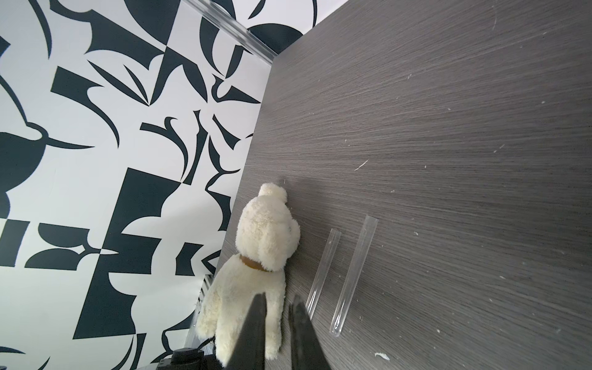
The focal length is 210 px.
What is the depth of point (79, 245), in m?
0.50
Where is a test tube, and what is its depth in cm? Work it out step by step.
Position in the image: (364, 240)
Edges: (333, 335), (372, 217)
Apparent size = √((372 − 333)² + (335 − 217)²) = 124 px
Actual size ≈ 15.3 cm
Distance = focal length × actual size / apparent size = 210 × 15.3 / 124 = 25.9 cm
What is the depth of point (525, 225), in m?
0.16
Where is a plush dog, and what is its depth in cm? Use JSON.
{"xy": [251, 274], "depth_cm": 31.7}
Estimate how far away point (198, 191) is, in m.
0.64
